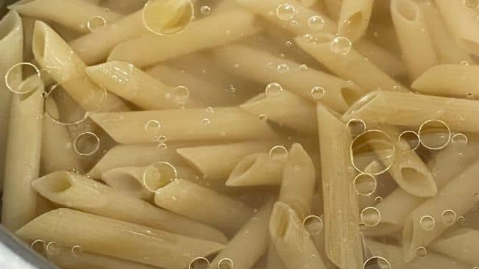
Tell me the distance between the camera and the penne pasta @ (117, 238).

0.334 meters

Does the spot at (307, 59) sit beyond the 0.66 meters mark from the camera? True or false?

false

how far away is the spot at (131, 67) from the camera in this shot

0.357 meters

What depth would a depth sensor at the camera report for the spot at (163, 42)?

0.366 meters

